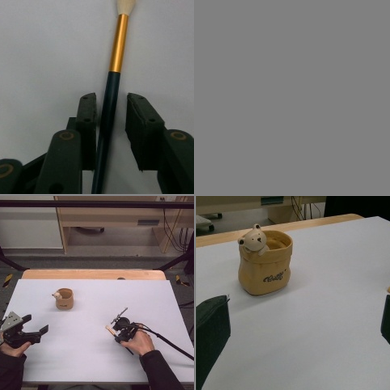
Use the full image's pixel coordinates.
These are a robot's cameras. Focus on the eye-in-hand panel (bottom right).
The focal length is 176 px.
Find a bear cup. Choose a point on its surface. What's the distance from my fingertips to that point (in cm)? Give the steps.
Where the fingertips would meet: pixel (302, 304), depth ≈ 11.4 cm
Bear cup: pixel (265, 269), depth ≈ 24.6 cm
Ahead = object depth − fingertip depth = 24.6 − 11.4 = 13.2 cm
Right of the fingertips ≈ -4.1 cm
Down from the fingertips ≈ -4.1 cm
Straight-line distance = √(ahead² + right² + down²) = √(13.2² + (-4.1)² + (-4.1)²) = 14.4 cm
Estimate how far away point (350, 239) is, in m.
0.466
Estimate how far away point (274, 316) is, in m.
0.248
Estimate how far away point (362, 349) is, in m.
0.220
